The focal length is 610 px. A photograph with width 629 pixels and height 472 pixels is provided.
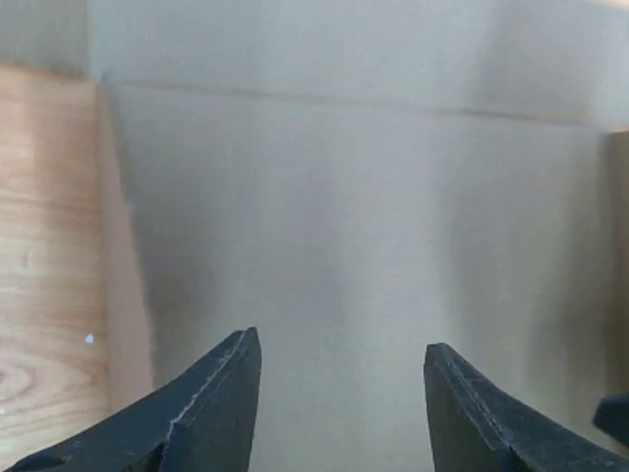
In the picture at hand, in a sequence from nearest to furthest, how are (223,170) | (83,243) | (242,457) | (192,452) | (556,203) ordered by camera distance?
(192,452) → (242,457) → (83,243) → (223,170) → (556,203)

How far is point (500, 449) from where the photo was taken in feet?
0.26

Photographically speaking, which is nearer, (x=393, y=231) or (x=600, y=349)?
(x=393, y=231)

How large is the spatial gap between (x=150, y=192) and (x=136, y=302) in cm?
3.9

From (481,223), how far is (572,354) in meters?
0.08

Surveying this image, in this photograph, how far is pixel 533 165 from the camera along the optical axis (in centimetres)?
29.3

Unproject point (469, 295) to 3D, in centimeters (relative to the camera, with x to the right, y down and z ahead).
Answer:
(7.0, 2.7, 27.1)

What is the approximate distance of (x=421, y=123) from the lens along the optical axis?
0.27m

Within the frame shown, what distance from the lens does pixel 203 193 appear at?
226 mm

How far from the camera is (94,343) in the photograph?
0.676 ft

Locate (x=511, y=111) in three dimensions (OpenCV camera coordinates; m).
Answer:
(0.094, -0.059, 0.290)

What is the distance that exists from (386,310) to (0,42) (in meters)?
0.17

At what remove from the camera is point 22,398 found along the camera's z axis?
19.6 centimetres

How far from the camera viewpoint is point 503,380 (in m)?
0.28

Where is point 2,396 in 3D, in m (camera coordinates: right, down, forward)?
(-0.099, 0.051, 0.193)

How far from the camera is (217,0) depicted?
0.769ft

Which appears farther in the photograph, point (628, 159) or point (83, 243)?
point (628, 159)

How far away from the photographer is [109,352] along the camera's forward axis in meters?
0.21

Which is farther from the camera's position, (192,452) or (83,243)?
(83,243)

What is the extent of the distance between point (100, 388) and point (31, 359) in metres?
0.02

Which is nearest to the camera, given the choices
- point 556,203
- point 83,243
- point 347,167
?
point 83,243

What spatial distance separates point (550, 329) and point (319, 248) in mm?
129

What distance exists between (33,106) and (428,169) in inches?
6.13
